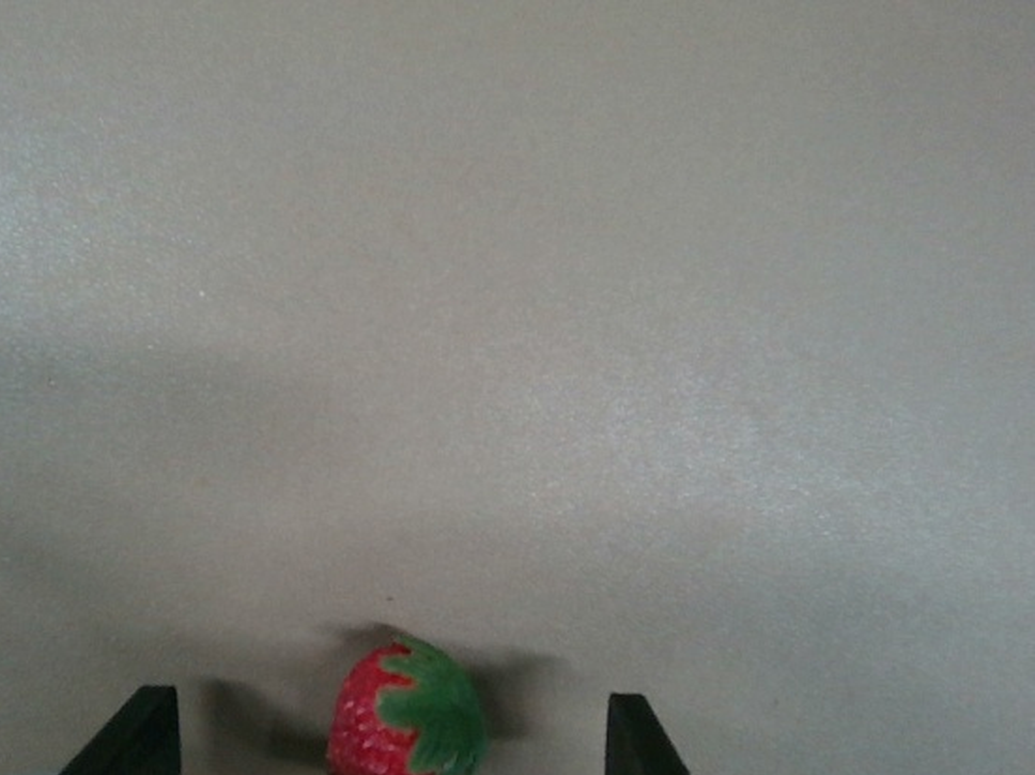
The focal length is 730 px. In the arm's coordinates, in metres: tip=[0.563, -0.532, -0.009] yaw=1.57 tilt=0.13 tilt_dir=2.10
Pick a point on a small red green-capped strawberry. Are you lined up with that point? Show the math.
Small red green-capped strawberry: at (406, 732)
Spot straight below the gripper: (394, 733)
Offset right in the image ≈ 0.001 m
Offset up in the image ≈ 0.008 m
Image right, in the arm's axes = (cos(yaw), sin(yaw)) = (cos(1.57), sin(1.57)) = (0.001, 1.000)
Image up, in the arm's axes = (-sin(yaw), cos(yaw)) = (-1.000, 0.001)
Move = offset right × image right + offset up × image up = 0.001 × (0.001, 1.000) + 0.008 × (-1.000, 0.001) = (-0.008, 0.001) m
Goal = tip + move = (0.563, -0.532) + (-0.008, 0.001) = (0.555, -0.531) m
Length of the move = √((-0.008)² + 0.001²) = 0.008 m
Lined up (within 0.02 m)? 0.008 < 0.02, so yes
